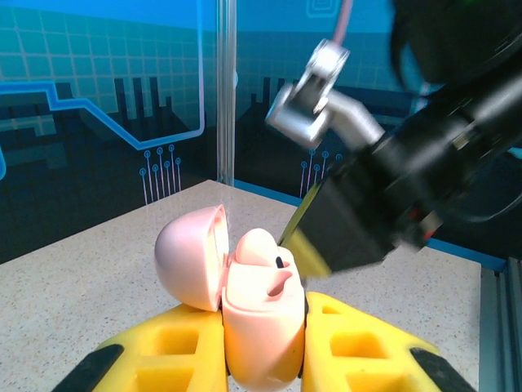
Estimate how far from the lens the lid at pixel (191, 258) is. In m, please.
~0.070 m.

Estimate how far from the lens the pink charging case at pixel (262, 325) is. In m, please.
~0.068 m.

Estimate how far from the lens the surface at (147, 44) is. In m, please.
~0.680 m.

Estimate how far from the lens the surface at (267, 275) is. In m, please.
~0.082 m.

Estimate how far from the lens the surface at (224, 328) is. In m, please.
~0.072 m.

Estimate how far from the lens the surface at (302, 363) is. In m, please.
~0.075 m.

